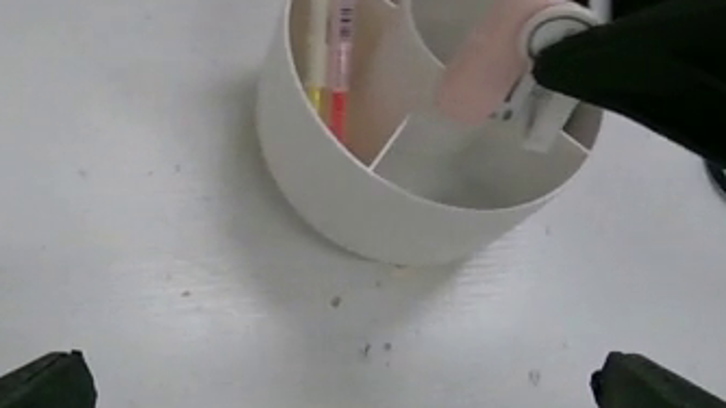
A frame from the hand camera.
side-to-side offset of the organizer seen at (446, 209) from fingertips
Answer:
Compared with the fingertips, the organizer seen at (446, 209) sits off to the side by 34 millimeters to the right.
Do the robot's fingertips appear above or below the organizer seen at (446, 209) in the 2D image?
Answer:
In the 2D image, the robot's fingertips are below the organizer seen at (446, 209).
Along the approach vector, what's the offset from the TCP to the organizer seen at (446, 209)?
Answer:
The along-axis distance from the fingertips to the organizer seen at (446, 209) works out to 157 millimeters.
